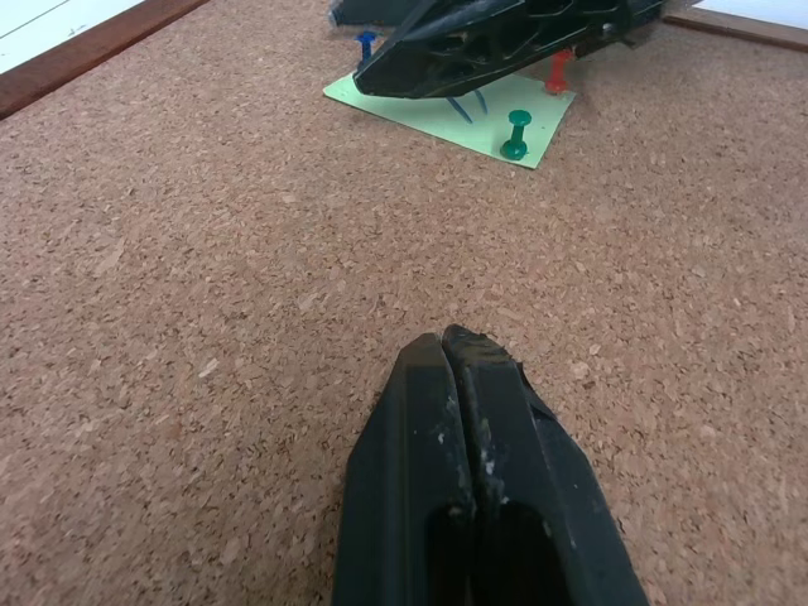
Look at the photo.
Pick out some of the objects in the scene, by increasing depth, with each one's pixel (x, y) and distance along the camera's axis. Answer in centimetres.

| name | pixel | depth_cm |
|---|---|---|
| green push pin | [514, 149] | 14.8 |
| green paper note | [437, 118] | 16.1 |
| blue push pin | [366, 38] | 16.8 |
| red push pin | [556, 83] | 17.2 |

